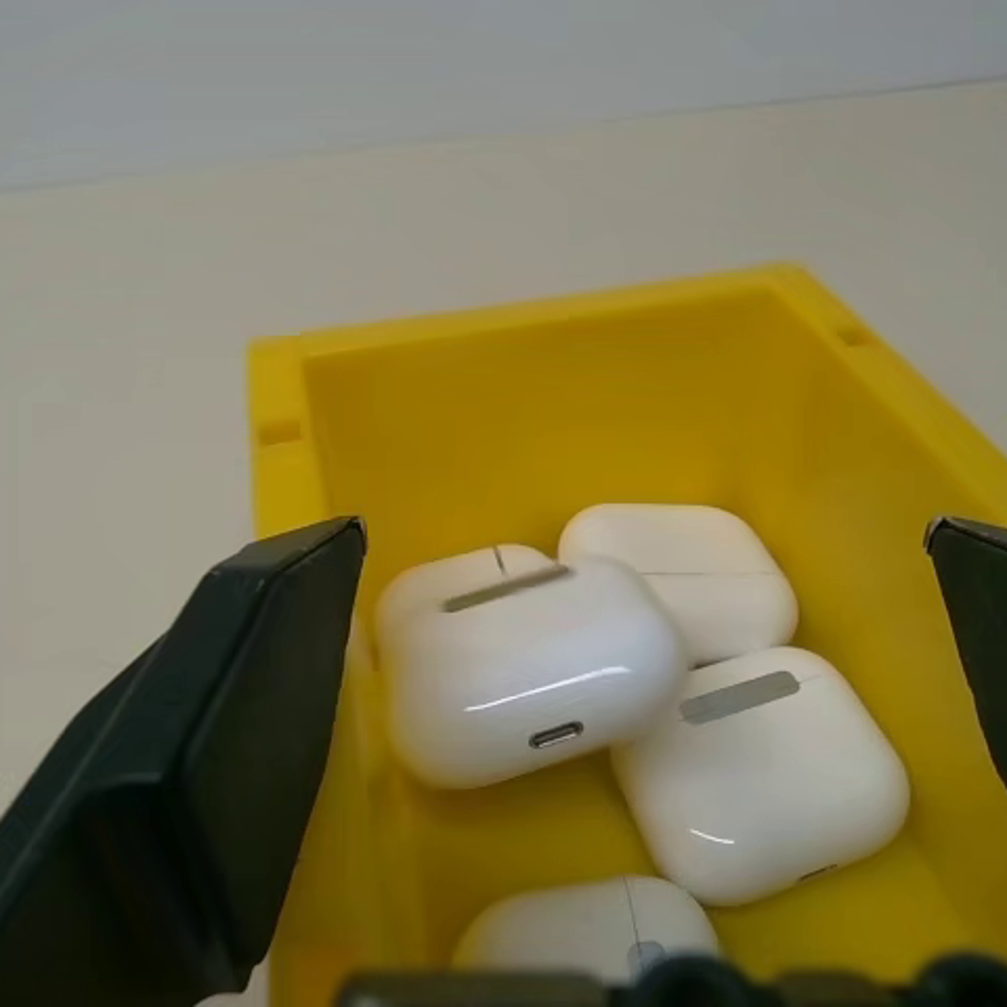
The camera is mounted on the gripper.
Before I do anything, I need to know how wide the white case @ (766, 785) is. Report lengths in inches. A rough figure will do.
2 inches
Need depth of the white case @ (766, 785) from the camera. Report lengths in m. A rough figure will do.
0.15 meters
